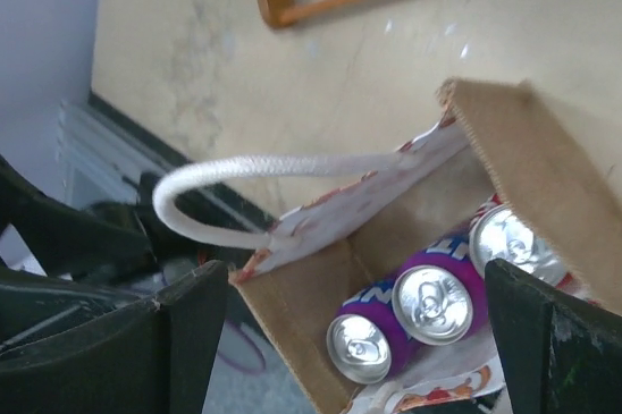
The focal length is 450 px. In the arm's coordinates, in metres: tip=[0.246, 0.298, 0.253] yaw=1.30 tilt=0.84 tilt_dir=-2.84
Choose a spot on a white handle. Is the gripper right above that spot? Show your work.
White handle: pixel (194, 176)
Spot straight below the gripper: (479, 202)
Offset right in the picture ≈ -0.081 m
Offset up in the picture ≈ 0.025 m
Picture right, in the arm's axes = (cos(yaw), sin(yaw)) = (cos(1.30), sin(1.30)) = (0.267, 0.964)
Picture up, in the arm's axes = (-sin(yaw), cos(yaw)) = (-0.964, 0.267)
Move = offset right × picture right + offset up × picture up = -0.081 × (0.267, 0.964) + 0.025 × (-0.964, 0.267) = (-0.046, -0.071) m
Target = tip + move = (0.246, 0.298) + (-0.046, -0.071) = (0.200, 0.227) m
Distance to move = √((-0.046)² + (-0.071)²) = 0.085 m
Lined up (within 0.02 m)? 0.085 ≥ 0.02, so no
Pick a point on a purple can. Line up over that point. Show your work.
Purple can: pixel (370, 346)
Spot straight below the gripper: (479, 202)
Offset right in the picture ≈ -0.071 m
Offset up in the picture ≈ -0.110 m
Picture right, in the arm's axes = (cos(yaw), sin(yaw)) = (cos(1.30), sin(1.30)) = (0.267, 0.964)
Picture up, in the arm's axes = (-sin(yaw), cos(yaw)) = (-0.964, 0.267)
Move = offset right × picture right + offset up × picture up = -0.071 × (0.267, 0.964) + (-0.110) × (-0.964, 0.267) = (0.087, -0.098) m
Target = tip + move = (0.246, 0.298) + (0.087, -0.098) = (0.333, 0.200) m
Distance to move = √(0.087² + (-0.098)²) = 0.131 m
Already lined up (within 0.02 m)? 0.131 ≥ 0.02, so no
